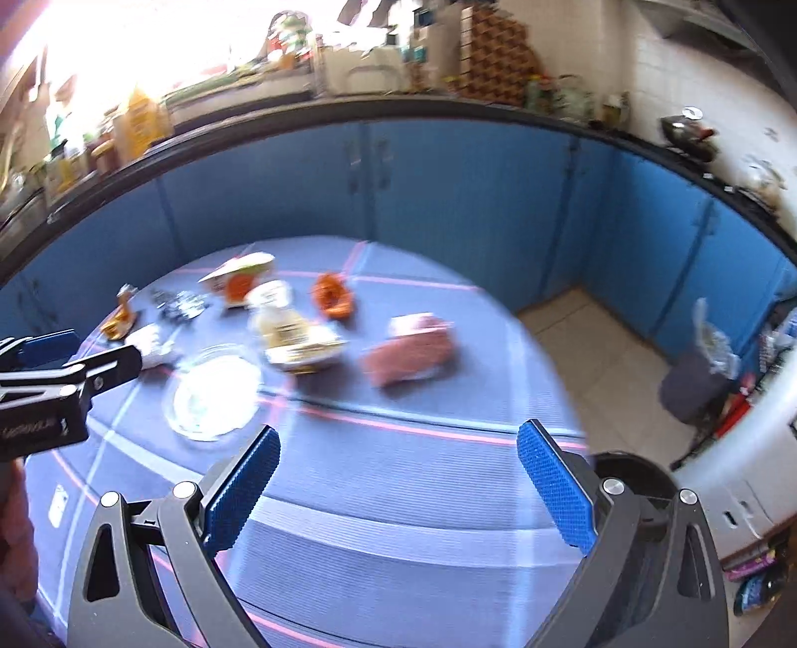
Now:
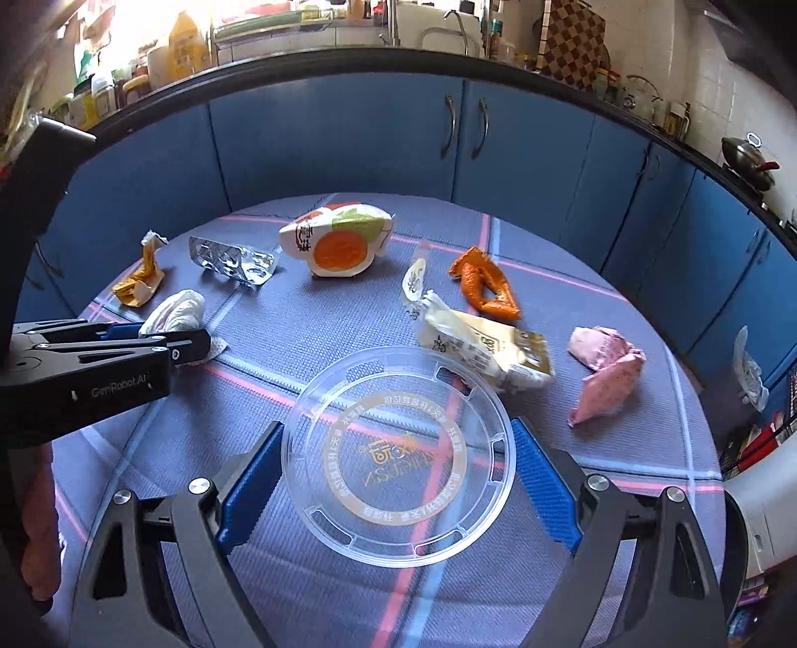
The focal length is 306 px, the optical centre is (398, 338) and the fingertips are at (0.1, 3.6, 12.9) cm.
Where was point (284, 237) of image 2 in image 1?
[208, 282]
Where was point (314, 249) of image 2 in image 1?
[227, 289]
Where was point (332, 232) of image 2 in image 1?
[234, 276]
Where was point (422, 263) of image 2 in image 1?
[277, 288]
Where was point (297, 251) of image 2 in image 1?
[216, 291]
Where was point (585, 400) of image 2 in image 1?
[372, 366]
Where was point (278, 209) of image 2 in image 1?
[212, 261]
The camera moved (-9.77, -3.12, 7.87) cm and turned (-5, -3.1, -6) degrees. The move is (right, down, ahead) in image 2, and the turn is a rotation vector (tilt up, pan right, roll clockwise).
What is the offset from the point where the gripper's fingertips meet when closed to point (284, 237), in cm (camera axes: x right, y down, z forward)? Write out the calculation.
Same point in image 1: (208, 282)
Lens distortion: too large to triangulate
Estimated depth ≈ 18.9 cm
Right of the camera ≈ -7.7 cm
Down from the camera ≈ -6.8 cm
From the fingertips = (right, down, depth) - fingertips = (-7.7, -6.8, 18.9) - (0.1, 3.6, 12.9) = (-7.8, -10.4, 6.0) cm
Between the fingers? no
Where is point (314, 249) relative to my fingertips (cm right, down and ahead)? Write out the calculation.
Same point in image 1: (227, 289)
Lens distortion: too large to triangulate
Estimated depth ≈ 20.0 cm
Right of the camera ≈ -5.8 cm
Down from the camera ≈ -6.1 cm
From the fingertips = (right, down, depth) - fingertips = (-5.8, -6.1, 20.0) - (0.1, 3.6, 12.9) = (-5.9, -9.7, 7.1) cm
Between the fingers? no
